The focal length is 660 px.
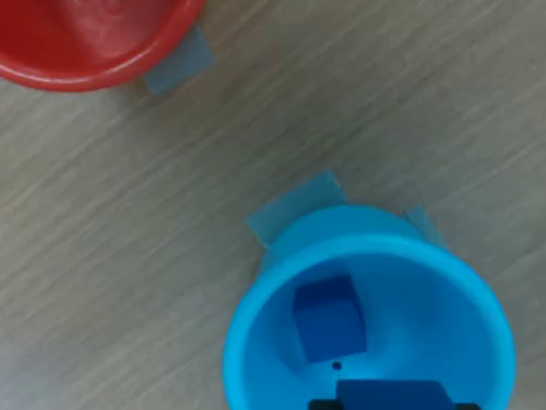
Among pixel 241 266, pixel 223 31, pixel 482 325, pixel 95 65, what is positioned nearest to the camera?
pixel 95 65

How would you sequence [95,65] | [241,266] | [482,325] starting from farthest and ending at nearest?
[241,266] → [482,325] → [95,65]

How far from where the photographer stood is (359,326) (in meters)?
0.27

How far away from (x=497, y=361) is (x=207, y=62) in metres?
0.16

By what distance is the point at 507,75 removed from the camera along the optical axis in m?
0.28

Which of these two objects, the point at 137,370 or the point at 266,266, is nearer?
the point at 266,266

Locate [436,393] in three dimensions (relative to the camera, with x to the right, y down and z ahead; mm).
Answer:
(39, 45, 157)

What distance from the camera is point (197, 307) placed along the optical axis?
30.4 cm

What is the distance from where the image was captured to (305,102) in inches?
11.04

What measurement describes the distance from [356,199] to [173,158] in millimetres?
82

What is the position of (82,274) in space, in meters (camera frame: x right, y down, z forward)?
(-0.087, 0.032, 0.302)

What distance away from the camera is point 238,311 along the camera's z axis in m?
0.22

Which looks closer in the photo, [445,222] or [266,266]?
[266,266]

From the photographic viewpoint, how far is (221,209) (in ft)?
0.96

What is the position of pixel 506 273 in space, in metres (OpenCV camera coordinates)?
(0.104, 0.030, 0.297)

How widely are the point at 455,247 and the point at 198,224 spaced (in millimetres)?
115

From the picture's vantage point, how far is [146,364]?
312 mm

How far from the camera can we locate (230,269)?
29.9 cm

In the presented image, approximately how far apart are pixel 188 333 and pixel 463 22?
7.13 inches

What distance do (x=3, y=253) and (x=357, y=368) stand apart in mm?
169

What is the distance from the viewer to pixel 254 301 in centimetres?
22.2

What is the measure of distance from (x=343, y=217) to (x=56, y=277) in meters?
0.14

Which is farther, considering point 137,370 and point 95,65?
point 137,370
